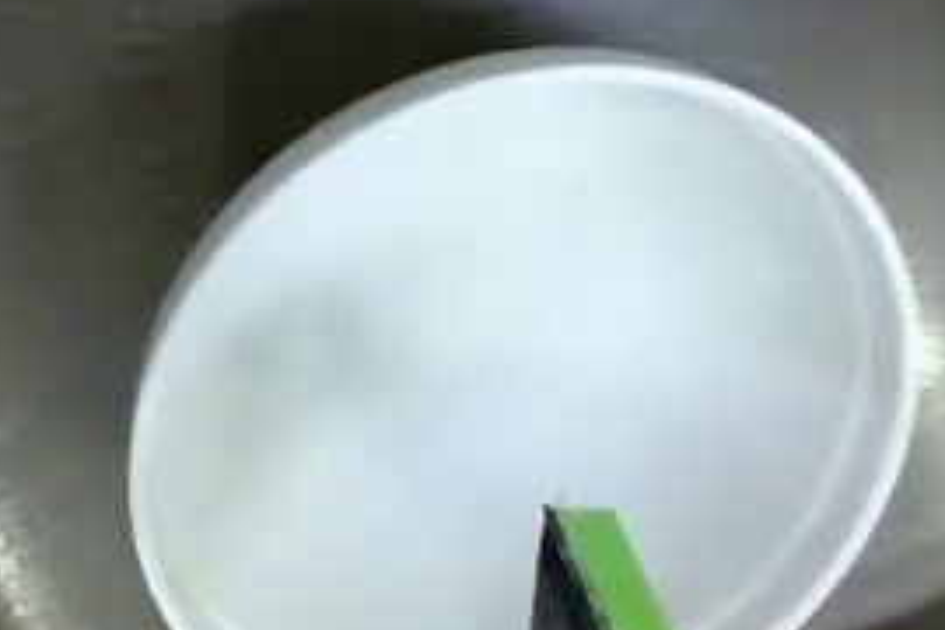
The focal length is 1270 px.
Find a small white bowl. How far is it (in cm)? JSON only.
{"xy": [544, 274], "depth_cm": 20.8}
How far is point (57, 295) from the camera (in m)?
0.211
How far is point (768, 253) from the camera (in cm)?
19.0
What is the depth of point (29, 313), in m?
0.212
